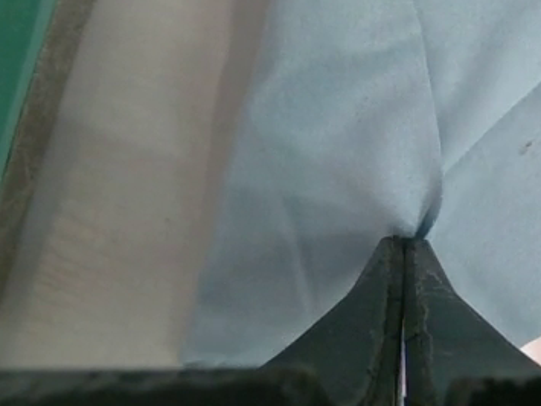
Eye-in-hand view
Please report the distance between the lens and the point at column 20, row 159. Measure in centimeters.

15

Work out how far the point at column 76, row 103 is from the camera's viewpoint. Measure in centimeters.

16

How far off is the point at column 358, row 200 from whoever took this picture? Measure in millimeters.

150

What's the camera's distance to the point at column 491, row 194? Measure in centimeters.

15

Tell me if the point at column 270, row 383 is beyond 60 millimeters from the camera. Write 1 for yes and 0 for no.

0

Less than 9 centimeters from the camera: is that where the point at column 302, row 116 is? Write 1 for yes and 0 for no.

0

